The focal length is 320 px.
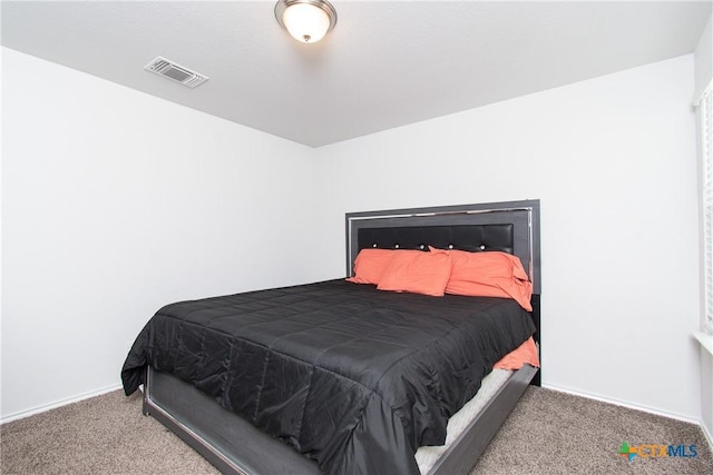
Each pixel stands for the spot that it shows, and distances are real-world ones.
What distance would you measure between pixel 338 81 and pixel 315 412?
7.33 ft

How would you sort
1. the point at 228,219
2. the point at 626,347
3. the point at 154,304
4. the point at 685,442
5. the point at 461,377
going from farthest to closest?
the point at 228,219 > the point at 154,304 > the point at 626,347 > the point at 685,442 > the point at 461,377

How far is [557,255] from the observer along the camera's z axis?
2533mm

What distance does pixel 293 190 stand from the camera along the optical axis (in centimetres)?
398

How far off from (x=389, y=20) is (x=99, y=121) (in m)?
2.24

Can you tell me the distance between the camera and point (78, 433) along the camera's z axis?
191 centimetres

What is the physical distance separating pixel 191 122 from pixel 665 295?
3908 millimetres

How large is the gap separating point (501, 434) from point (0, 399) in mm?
3058

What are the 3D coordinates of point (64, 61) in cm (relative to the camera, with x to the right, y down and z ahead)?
(-199, -120, 221)

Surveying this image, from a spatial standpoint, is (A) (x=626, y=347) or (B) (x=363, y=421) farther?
(A) (x=626, y=347)

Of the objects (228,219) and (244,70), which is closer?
(244,70)

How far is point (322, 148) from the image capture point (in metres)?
4.19

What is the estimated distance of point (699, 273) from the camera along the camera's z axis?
2016 mm

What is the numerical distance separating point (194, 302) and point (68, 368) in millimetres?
1068

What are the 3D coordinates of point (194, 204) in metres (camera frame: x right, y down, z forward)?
(-1.50, -0.31, 3.01)

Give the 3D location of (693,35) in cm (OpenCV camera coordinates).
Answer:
(195, -117, 188)

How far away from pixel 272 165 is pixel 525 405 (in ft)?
10.7

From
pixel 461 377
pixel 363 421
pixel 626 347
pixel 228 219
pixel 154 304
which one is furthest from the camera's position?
pixel 228 219

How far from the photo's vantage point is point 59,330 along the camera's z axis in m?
2.25

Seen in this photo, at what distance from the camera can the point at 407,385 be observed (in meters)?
1.13

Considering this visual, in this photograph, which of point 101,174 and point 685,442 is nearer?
point 685,442

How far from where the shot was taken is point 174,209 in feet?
9.41

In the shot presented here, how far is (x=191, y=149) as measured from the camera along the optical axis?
299 cm
